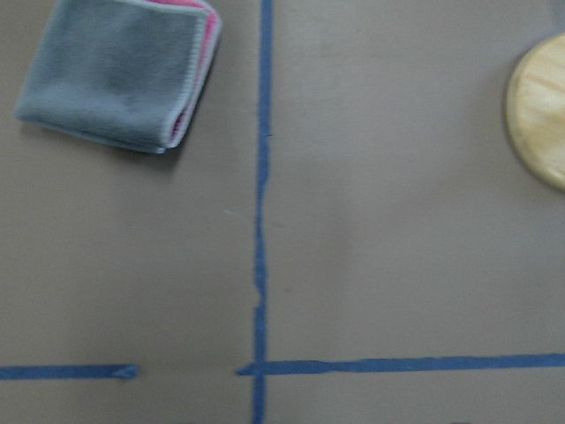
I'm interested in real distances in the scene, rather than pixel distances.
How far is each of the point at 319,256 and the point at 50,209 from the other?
213 millimetres

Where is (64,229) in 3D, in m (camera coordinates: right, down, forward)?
(-0.170, 0.014, 0.317)

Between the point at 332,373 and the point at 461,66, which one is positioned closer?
the point at 332,373

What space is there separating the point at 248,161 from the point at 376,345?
17.5 cm

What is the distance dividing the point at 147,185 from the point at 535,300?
318mm

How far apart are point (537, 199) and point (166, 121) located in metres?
0.297

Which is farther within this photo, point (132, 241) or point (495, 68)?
point (495, 68)

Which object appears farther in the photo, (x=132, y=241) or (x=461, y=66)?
(x=461, y=66)

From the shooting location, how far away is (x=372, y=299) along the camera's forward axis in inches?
12.48

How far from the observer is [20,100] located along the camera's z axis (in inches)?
12.02

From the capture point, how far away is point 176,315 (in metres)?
0.312

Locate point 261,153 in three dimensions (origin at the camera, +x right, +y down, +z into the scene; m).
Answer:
(-0.018, -0.046, 0.327)

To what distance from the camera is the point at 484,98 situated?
1.106 feet

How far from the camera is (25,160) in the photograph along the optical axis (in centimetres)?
32.2

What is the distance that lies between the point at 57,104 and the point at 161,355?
0.202m

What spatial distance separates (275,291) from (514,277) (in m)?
0.188

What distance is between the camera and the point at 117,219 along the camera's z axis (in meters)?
0.319

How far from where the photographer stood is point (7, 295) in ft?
1.018

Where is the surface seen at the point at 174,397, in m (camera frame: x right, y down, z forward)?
(-0.082, 0.139, 0.305)

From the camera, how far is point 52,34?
31.2 cm

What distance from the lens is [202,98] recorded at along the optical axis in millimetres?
332
